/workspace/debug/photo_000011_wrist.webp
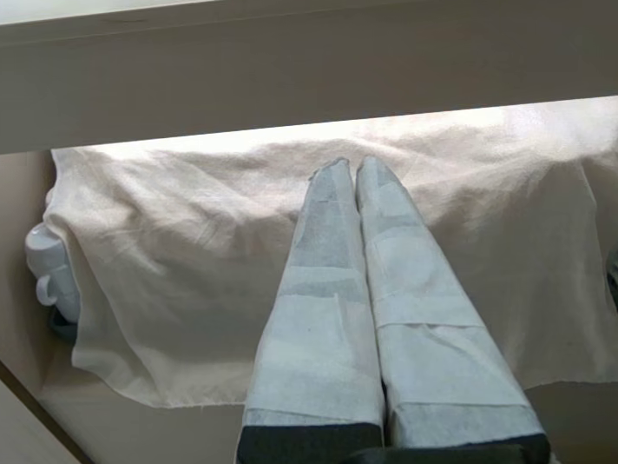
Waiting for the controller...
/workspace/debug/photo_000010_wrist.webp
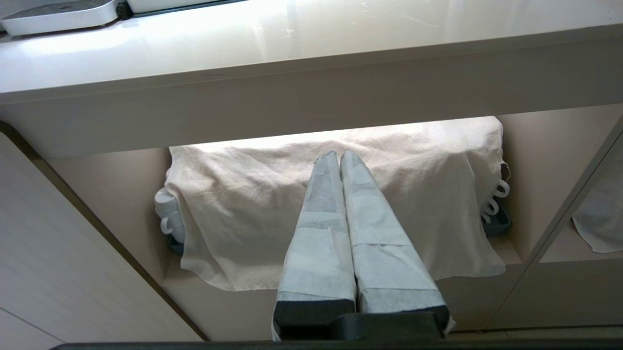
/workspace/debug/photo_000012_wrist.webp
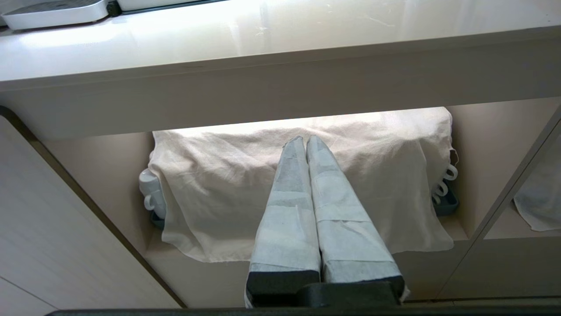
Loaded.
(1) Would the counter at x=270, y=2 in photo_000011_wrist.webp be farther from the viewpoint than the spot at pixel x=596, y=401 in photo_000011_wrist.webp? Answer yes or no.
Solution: no
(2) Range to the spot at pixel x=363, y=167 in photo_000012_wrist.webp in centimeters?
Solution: 64.4 cm
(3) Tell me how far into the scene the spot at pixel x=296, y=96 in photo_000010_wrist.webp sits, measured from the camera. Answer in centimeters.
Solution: 37.9 cm
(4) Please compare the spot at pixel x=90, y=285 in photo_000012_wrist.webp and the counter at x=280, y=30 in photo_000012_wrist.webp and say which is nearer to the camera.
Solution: the counter at x=280, y=30 in photo_000012_wrist.webp
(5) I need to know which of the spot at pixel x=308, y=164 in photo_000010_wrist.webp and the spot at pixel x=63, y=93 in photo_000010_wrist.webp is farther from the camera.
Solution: the spot at pixel x=308, y=164 in photo_000010_wrist.webp
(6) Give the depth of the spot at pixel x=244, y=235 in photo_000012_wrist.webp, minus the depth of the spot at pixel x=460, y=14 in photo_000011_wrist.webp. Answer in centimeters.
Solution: 37.1 cm
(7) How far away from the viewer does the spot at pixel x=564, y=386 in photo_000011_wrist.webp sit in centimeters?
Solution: 71.9 cm
